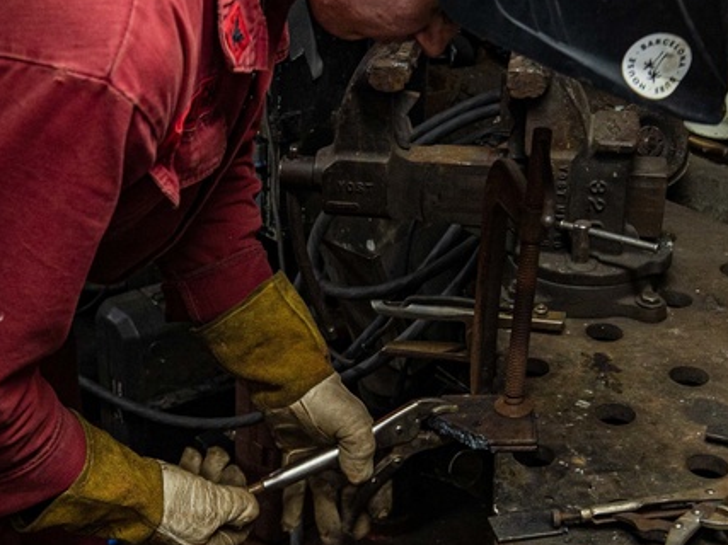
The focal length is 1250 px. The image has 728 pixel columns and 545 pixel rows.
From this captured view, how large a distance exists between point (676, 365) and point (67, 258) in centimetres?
134

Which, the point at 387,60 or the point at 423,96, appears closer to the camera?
the point at 387,60

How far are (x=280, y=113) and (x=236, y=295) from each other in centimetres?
137

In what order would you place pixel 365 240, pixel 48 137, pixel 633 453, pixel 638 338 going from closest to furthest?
pixel 48 137, pixel 633 453, pixel 638 338, pixel 365 240

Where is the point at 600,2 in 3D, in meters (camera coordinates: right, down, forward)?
(0.27, -0.31, 1.40)

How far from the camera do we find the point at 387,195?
7.66 feet

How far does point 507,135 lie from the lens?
2.51m

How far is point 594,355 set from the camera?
90.9 inches

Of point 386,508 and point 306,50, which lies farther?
point 306,50

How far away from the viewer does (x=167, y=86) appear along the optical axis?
1283mm

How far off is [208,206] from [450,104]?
1522 mm

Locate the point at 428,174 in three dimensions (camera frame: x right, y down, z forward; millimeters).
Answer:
(119, -181, 2293)

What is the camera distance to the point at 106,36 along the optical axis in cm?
121

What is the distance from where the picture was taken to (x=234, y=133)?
5.89 feet

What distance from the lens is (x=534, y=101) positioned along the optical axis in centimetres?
225

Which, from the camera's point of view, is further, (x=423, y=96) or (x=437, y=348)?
(x=423, y=96)

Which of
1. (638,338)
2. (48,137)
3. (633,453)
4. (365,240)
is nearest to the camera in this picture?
(48,137)

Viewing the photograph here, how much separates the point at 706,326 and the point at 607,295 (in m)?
0.20

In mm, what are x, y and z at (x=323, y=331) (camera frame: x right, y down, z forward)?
(-96, 137, 2952)

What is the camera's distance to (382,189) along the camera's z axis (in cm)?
233

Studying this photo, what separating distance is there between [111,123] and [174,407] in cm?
195

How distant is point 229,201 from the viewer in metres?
2.01

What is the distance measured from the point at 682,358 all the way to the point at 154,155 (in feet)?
4.28
